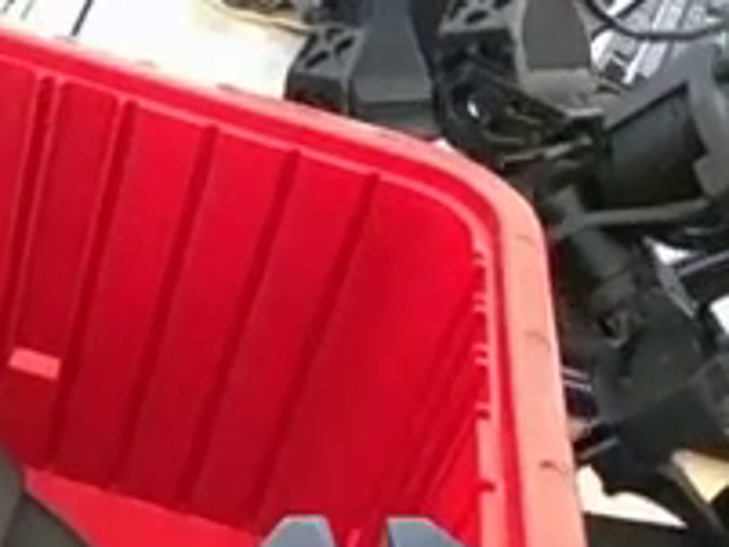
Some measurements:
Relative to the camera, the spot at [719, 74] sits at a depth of 521 millimeters.
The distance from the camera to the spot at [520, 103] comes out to 548 millimeters.
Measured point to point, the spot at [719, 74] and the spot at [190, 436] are 275 millimeters apart.
